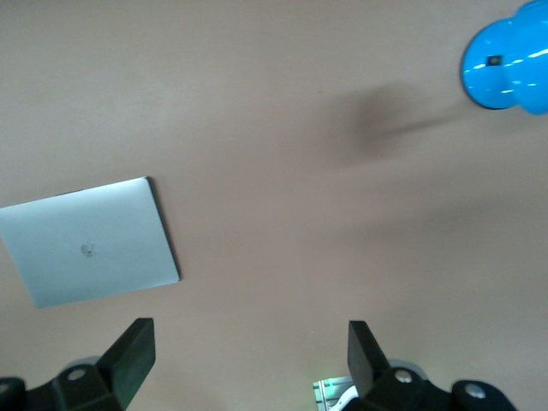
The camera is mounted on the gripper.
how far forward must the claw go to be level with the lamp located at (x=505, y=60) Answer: 21.5 cm.
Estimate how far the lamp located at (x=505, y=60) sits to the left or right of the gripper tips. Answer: Right: 26.2 cm.
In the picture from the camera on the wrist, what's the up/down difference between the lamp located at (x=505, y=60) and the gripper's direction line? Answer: Up: 19.5 cm.
